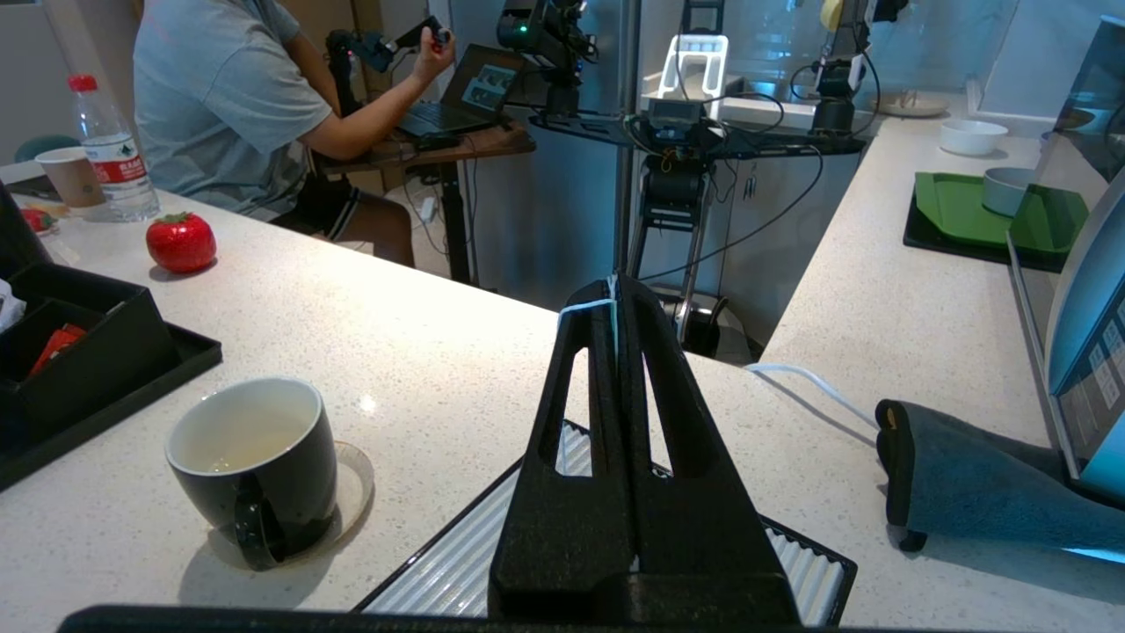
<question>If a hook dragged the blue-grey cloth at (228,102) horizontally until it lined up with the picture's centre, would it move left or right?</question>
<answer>right</answer>
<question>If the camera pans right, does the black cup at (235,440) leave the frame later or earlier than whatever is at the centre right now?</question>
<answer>earlier</answer>
